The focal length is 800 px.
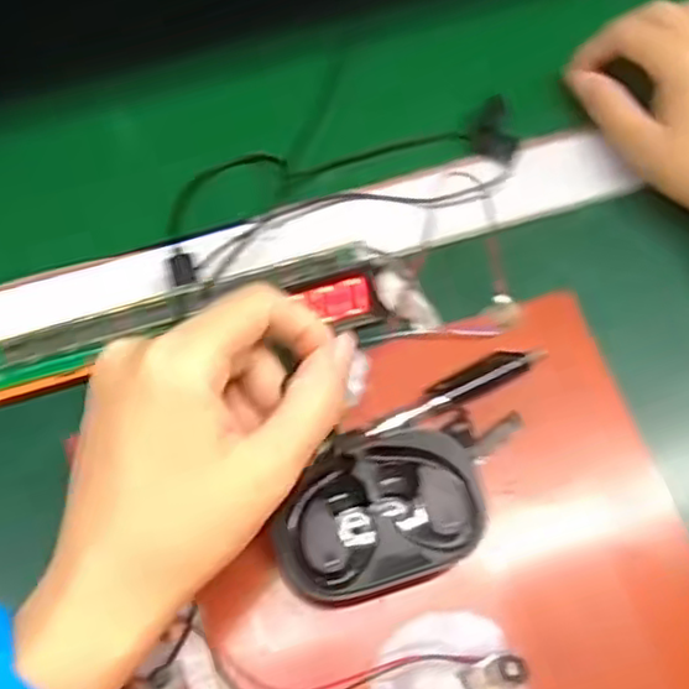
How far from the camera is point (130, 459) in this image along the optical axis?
0.240 meters

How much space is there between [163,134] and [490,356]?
11.49 inches

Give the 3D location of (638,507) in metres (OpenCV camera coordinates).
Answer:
(0.129, 0.072, 0.362)

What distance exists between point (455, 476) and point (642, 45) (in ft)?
0.794

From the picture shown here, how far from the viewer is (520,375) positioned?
37.8 centimetres

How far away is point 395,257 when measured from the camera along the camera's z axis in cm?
40.8

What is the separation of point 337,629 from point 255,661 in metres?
0.037

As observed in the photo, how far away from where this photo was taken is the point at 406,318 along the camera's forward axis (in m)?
0.403

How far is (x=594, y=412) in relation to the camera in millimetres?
372

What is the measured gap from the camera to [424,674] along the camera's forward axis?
32.3cm

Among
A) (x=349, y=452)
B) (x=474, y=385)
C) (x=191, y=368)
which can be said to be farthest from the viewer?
(x=474, y=385)

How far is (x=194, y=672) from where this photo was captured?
1.070ft

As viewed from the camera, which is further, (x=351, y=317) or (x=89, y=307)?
(x=89, y=307)

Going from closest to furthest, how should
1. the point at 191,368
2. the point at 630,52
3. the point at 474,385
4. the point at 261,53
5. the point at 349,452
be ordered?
1. the point at 191,368
2. the point at 349,452
3. the point at 474,385
4. the point at 630,52
5. the point at 261,53

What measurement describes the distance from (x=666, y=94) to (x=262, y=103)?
0.262m

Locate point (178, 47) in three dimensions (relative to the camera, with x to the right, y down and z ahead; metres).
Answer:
(-0.112, -0.199, 0.536)

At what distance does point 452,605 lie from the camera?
0.346m

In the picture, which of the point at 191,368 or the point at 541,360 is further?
the point at 541,360

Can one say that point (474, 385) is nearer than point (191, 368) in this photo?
No

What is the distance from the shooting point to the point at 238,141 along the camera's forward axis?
556 mm

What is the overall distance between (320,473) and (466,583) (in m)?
0.081

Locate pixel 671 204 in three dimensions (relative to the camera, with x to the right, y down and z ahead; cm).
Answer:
(16.6, -7.1, 42.7)

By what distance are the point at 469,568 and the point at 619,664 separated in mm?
72
